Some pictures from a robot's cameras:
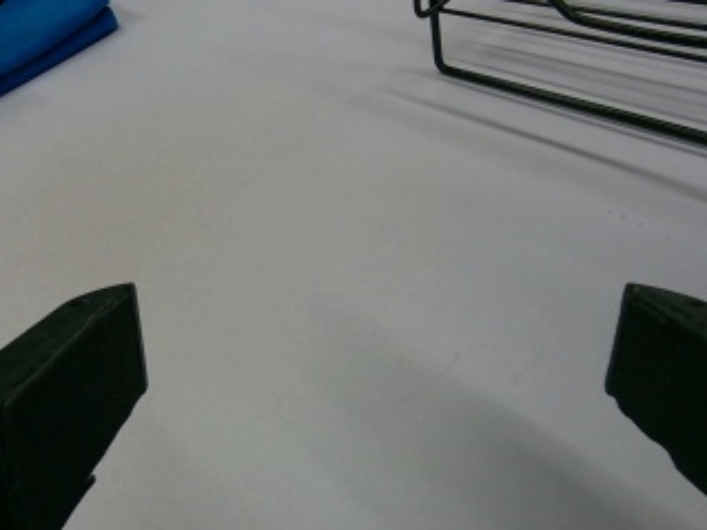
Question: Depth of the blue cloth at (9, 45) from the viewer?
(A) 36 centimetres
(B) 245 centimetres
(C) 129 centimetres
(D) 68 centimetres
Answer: (A)

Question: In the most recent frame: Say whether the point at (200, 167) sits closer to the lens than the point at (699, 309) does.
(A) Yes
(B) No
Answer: (B)

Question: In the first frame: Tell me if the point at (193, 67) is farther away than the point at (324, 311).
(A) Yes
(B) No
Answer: (A)

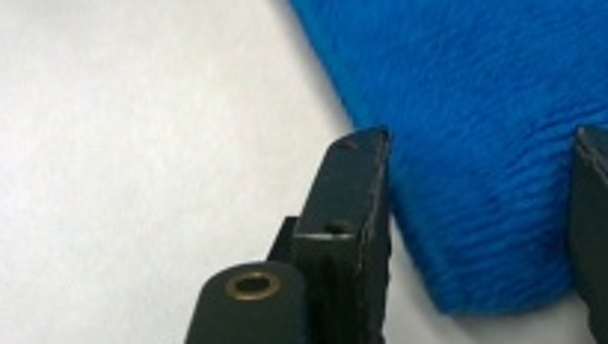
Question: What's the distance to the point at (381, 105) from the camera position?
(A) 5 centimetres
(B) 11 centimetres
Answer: (B)

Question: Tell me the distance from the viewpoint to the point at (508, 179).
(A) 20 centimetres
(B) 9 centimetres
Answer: (B)

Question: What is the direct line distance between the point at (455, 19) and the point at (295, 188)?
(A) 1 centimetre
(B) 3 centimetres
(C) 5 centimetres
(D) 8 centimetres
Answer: (C)

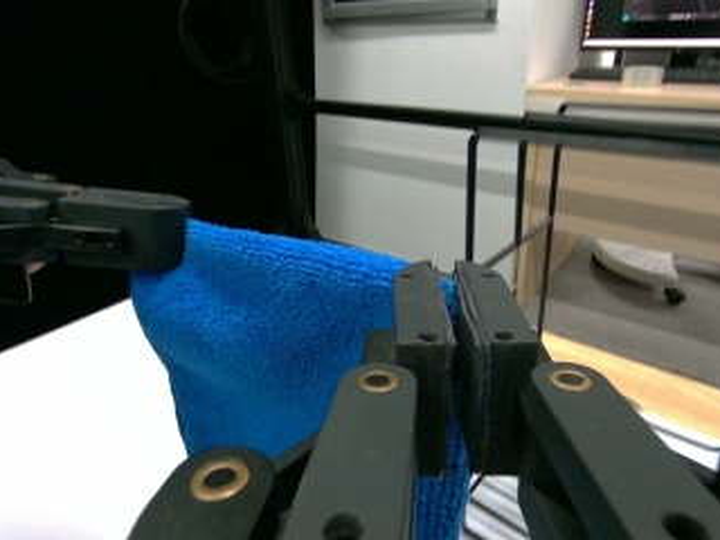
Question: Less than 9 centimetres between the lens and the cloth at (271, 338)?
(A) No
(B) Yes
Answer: (A)

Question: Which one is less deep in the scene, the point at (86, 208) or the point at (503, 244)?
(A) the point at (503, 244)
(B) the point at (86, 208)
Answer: (B)

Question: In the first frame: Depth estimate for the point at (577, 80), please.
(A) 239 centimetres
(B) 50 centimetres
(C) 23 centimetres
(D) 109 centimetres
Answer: (C)

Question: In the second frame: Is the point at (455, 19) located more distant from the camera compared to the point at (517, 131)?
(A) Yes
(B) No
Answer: (A)

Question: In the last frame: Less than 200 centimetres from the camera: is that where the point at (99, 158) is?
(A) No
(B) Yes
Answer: (B)

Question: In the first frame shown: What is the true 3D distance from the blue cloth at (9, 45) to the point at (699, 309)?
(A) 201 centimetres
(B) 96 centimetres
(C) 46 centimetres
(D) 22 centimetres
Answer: (C)

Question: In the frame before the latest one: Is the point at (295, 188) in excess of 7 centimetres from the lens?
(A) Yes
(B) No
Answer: (A)

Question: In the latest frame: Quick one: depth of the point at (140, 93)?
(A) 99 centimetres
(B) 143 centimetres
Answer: (B)

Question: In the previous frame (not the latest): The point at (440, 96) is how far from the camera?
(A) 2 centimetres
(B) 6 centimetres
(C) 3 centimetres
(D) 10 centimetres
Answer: (D)

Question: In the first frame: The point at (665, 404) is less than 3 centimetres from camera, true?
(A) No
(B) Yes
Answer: (A)

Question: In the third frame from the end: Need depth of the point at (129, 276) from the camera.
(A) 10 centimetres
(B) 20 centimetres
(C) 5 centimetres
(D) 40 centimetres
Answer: (B)

